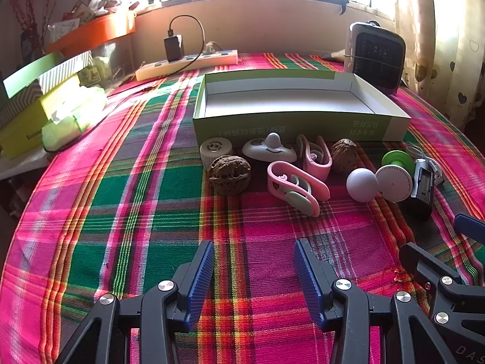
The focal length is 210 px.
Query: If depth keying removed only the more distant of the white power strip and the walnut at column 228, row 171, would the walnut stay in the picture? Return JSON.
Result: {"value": "yes"}
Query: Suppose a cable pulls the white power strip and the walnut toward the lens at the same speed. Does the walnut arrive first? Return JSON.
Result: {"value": "yes"}
